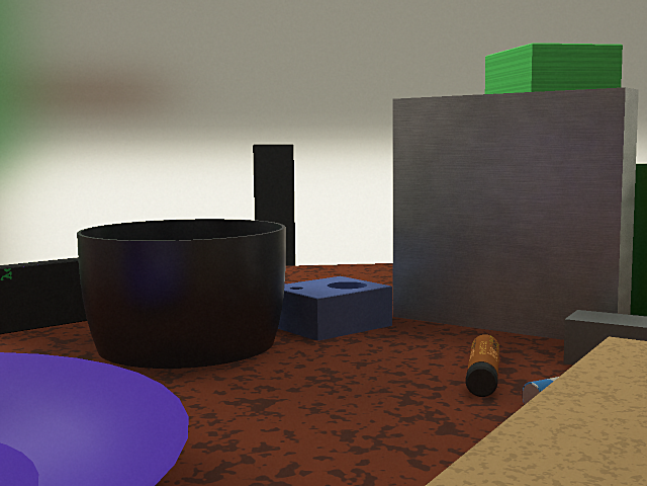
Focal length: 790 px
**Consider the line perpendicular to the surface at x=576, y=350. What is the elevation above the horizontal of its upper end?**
0°.

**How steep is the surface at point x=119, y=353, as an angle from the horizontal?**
73°.

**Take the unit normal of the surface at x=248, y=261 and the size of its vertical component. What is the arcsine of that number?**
1°.

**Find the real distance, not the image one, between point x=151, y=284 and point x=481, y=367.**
17.8 centimeters.

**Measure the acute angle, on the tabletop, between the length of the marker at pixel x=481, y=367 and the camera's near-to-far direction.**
13°.

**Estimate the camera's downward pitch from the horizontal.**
7°.

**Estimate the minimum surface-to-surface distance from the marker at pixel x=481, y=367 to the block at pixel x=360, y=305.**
7.9 centimeters.

